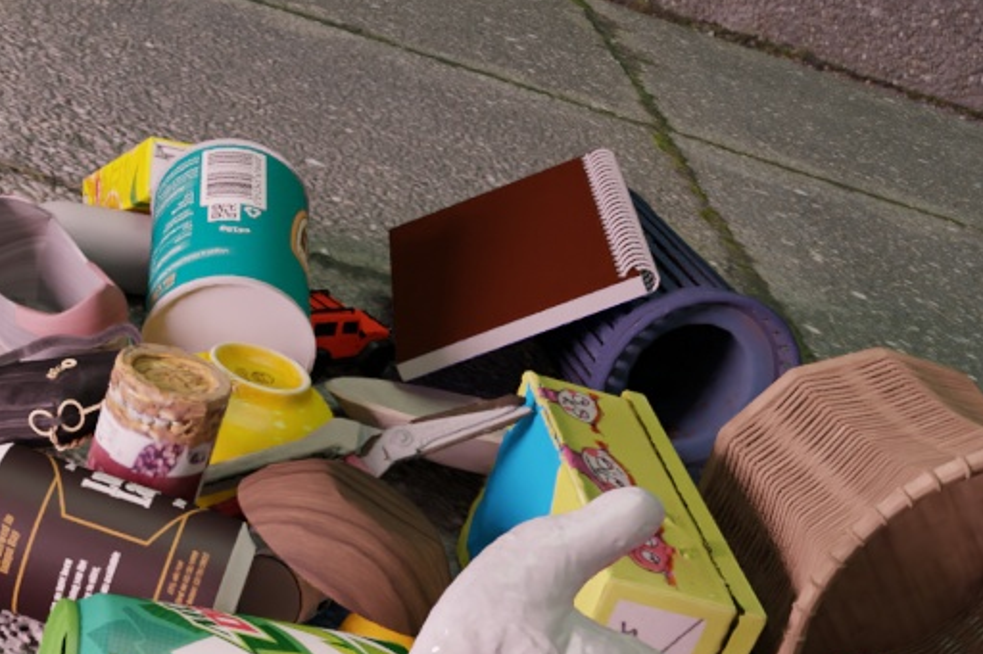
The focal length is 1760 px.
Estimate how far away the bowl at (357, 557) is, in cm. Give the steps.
Edge pixels: (242, 478), (440, 597)
Actual span ≈ 10.7 cm
Span in the image = sqrt((440 - 242)^2 + (597 - 478)^2) = 231 px
Depth = focal length * actual span / span in the image = 1760 * 10.7 / 231 = 81.5 cm
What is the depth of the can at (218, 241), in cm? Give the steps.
Edge pixels: (229, 139), (229, 342)
Actual span ≈ 12.1 cm
Span in the image = 342 - 139 = 203 px
Depth = focal length * actual span / span in the image = 1760 * 12.1 / 203 = 104.9 cm
